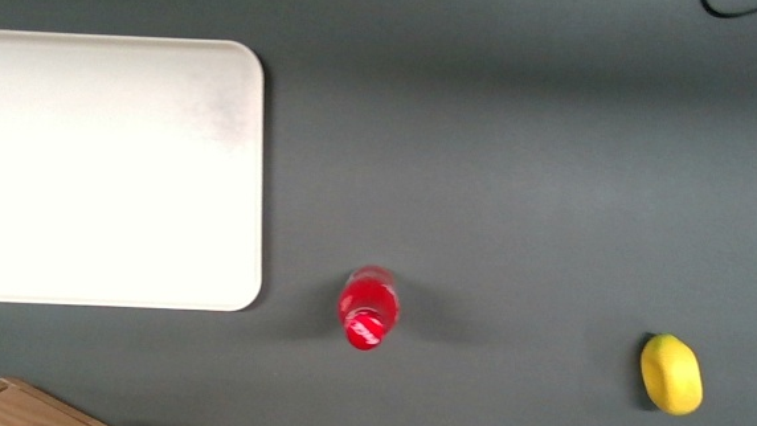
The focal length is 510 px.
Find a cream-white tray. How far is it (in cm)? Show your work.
Location: (94, 170)
Edges: (100, 304), (110, 36)
Span in the image = √((110 - 100)² + (304 - 36)²) = 268 px
Physical span ≈ 27.1 cm
Depth = focal length · physical span / span in the image = 510 · 27.1 / 268 = 51.6 cm
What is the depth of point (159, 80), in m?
0.505
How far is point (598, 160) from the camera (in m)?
0.523
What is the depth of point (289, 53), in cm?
50.3
